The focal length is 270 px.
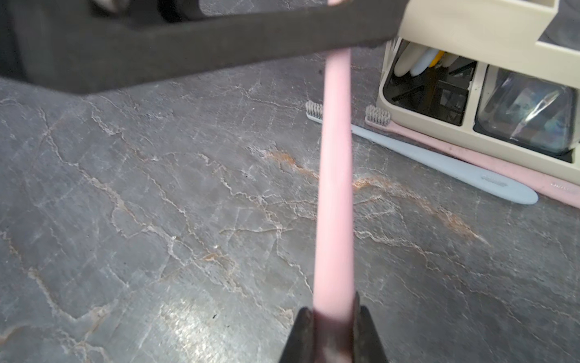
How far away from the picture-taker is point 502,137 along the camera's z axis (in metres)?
0.181

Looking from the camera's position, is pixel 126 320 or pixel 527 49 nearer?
pixel 527 49

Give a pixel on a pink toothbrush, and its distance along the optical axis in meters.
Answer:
(515, 172), 0.181 meters

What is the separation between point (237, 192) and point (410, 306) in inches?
5.81

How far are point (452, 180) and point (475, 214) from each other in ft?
0.090

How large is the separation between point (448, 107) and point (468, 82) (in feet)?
0.088

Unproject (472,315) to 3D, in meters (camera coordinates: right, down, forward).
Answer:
(0.119, 0.081, 0.166)

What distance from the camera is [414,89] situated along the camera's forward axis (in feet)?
0.683

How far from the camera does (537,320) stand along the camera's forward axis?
157 mm

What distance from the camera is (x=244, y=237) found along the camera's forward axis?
0.212 metres

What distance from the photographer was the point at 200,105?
26.0 cm

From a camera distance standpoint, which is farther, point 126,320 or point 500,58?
point 126,320

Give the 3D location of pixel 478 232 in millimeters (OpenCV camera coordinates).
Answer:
(134, 34, 180)

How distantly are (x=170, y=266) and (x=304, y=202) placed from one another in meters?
0.106

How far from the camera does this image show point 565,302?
0.512ft

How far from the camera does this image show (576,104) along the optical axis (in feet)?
0.555

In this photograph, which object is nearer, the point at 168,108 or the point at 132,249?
the point at 132,249

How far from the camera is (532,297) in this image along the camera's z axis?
161 mm
